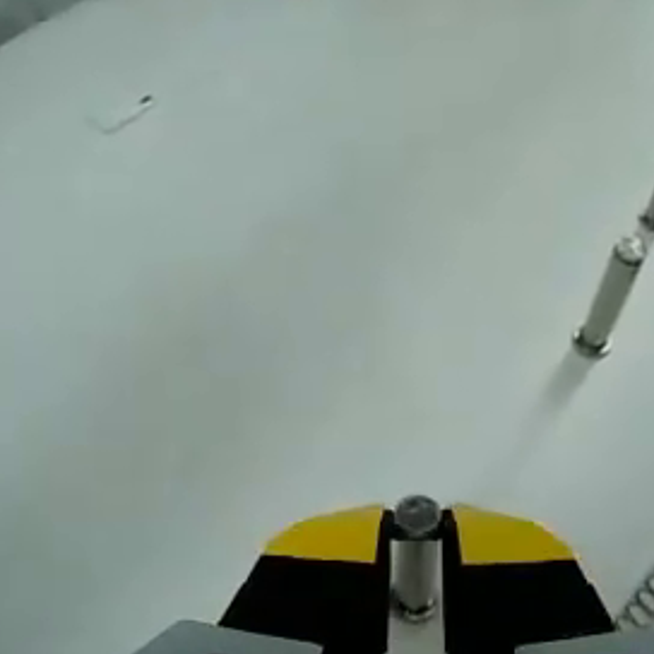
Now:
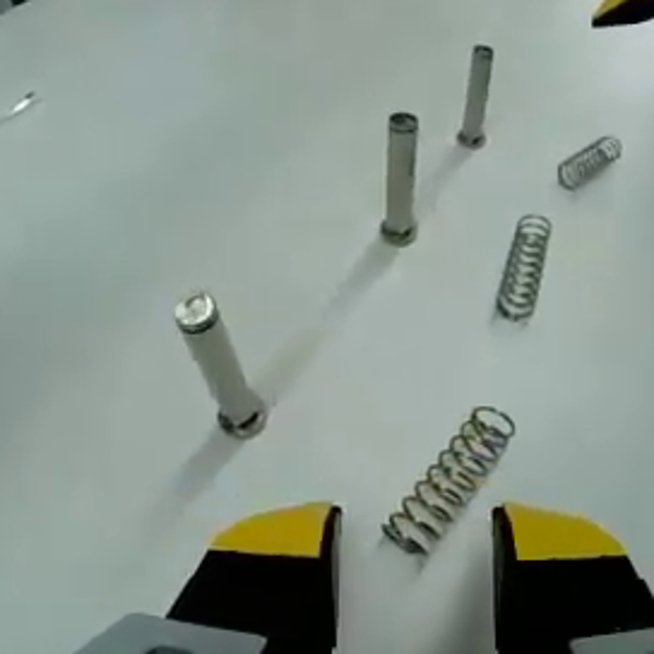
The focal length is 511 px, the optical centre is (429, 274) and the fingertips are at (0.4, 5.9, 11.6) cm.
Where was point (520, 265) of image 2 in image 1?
out of view
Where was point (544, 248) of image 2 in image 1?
out of view
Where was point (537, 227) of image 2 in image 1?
out of view
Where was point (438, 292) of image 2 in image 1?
[628, 417]
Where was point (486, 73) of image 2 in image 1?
out of view
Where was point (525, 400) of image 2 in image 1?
out of view
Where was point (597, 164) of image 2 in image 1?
out of view
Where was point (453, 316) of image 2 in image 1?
[641, 448]
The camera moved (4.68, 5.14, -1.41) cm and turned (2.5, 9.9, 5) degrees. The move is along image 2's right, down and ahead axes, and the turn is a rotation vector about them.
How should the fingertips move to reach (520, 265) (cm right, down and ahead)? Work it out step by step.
In image 1: out of view, so can't triangulate
Depth by eye ≈ 20.8 cm
Right of the camera = (x - centre x) × depth / focal length = (520 - 429) × 20.8 / 511 = 3.7 cm
Down from the camera = (y - centre y) × depth / focal length = (265 - 274) × 20.8 / 511 = -0.4 cm
From the fingertips = (right, down, depth) - fingertips = (3.7, -0.4, 20.8) - (0.4, 5.9, 11.6) = (3.3, -6.3, 9.2) cm
Would the fingertips close on that exact spot? no
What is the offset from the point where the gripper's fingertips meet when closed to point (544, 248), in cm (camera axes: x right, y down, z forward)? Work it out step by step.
In image 1: out of view, so can't triangulate
Depth by eye ≈ 21.6 cm
Right of the camera = (x - centre x) × depth / focal length = (544 - 429) × 21.6 / 511 = 4.9 cm
Down from the camera = (y - centre y) × depth / focal length = (248 - 274) × 21.6 / 511 = -1.1 cm
From the fingertips = (right, down, depth) - fingertips = (4.9, -1.1, 21.6) - (0.4, 5.9, 11.6) = (4.5, -7.0, 10.0) cm
Would the fingertips close on that exact spot? no
